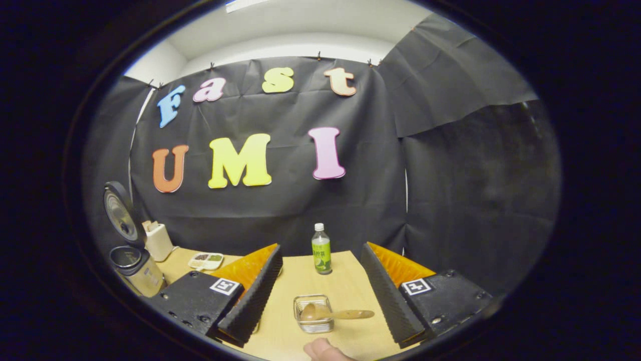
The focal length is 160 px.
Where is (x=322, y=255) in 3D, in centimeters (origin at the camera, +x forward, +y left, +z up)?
(47.8, -1.1, -26.6)

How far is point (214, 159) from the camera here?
2.349 ft

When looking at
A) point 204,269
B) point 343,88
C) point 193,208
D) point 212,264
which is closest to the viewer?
point 204,269

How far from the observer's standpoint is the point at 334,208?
0.818 meters

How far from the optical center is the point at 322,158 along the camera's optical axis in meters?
0.799

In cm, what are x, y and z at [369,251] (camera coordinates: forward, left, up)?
(12.2, -4.4, -6.6)

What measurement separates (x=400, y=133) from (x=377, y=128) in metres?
0.140

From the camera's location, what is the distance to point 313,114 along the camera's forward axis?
0.811m

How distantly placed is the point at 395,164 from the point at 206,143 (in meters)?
1.061

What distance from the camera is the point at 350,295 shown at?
34.6cm

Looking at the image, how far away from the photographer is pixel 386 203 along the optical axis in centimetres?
81.8

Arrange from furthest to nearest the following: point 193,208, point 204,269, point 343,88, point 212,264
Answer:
point 343,88 > point 193,208 > point 212,264 > point 204,269

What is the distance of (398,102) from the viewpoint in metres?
0.749

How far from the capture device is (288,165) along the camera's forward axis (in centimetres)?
79.5

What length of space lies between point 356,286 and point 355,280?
3.3cm

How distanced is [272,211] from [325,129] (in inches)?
21.90

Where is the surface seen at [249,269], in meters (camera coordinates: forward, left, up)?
(0.092, 0.050, -0.069)

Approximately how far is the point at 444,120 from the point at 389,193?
0.527 meters

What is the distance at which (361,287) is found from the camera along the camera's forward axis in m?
0.379

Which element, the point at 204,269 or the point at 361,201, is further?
the point at 361,201

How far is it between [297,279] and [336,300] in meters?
0.172

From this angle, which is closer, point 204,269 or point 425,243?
point 204,269

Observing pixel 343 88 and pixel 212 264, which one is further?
pixel 343 88
